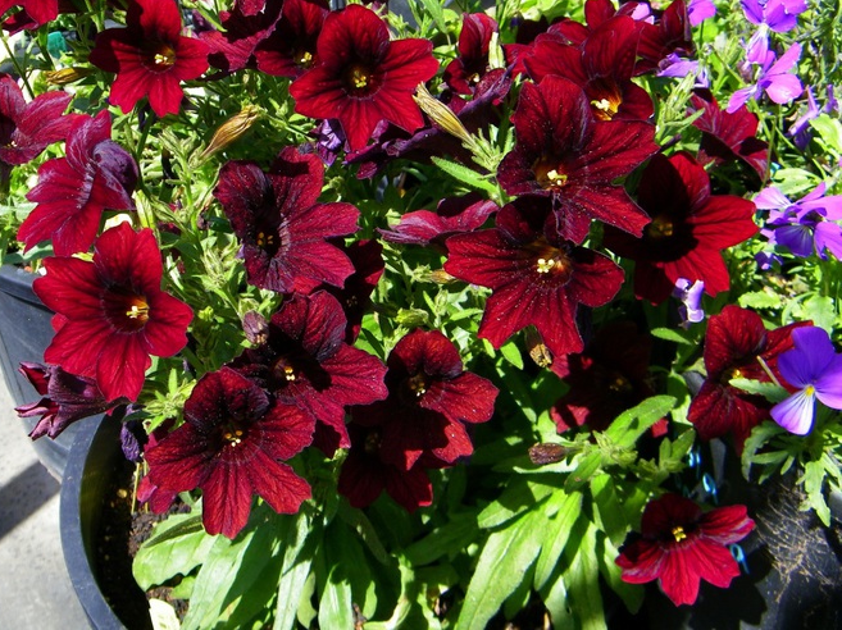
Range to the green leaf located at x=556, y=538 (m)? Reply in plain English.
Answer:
As far as I can tell, the green leaf located at x=556, y=538 is 0.643 metres from the camera.
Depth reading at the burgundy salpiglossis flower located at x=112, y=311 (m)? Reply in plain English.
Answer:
The estimated depth of the burgundy salpiglossis flower located at x=112, y=311 from the camera is 0.509 metres.
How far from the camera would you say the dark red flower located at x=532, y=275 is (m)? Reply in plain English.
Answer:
The range from the camera to the dark red flower located at x=532, y=275 is 0.523 metres.
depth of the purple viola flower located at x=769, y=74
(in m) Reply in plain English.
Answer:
The purple viola flower located at x=769, y=74 appears at a camera distance of 0.607 metres.
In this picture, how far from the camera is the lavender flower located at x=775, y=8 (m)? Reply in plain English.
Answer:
The lavender flower located at x=775, y=8 lies at roughly 0.603 metres from the camera.
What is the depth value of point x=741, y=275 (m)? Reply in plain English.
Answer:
The distance from the camera to point x=741, y=275 comes out to 0.657 metres.
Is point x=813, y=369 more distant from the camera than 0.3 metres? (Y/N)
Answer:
Y.
